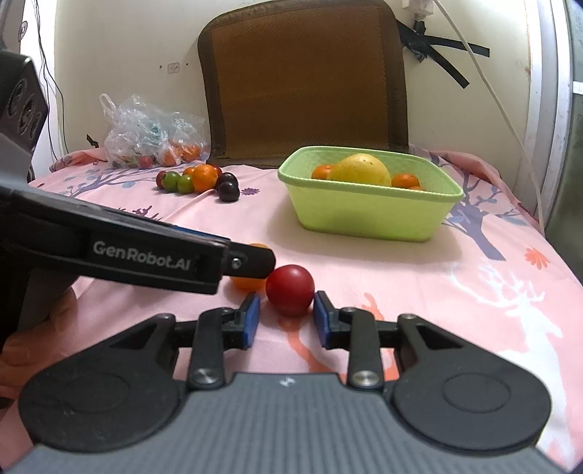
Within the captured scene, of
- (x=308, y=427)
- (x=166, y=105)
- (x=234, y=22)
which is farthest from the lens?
(x=166, y=105)

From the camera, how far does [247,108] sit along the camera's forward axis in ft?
1.63

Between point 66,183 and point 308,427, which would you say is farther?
point 66,183

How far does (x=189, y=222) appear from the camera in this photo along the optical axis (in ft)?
0.89

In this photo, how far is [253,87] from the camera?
0.47 m

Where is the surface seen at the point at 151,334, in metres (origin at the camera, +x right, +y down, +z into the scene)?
(-0.043, 0.033, 0.076)

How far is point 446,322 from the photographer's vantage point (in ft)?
0.48

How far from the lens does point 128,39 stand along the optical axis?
0.48 metres

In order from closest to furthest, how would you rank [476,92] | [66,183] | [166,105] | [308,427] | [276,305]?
[308,427]
[276,305]
[476,92]
[66,183]
[166,105]

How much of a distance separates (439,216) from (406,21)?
15.55 inches

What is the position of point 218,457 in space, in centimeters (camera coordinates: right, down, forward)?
(-1.1, 3.8, 3.4)

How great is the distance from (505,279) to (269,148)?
45.5 cm

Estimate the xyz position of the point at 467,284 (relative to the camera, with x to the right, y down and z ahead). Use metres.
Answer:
(0.144, 0.040, 0.176)

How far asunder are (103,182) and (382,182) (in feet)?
1.59

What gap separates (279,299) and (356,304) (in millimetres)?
61

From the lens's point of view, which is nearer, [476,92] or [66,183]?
[476,92]

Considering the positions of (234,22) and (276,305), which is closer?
(276,305)

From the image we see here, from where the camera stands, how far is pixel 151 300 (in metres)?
0.17

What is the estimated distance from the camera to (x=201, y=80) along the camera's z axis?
19.85 inches

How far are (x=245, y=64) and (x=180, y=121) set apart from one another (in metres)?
0.20

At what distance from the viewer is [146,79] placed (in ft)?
1.74

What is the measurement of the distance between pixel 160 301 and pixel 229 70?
0.48 meters

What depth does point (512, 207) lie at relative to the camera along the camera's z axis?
0.32 m
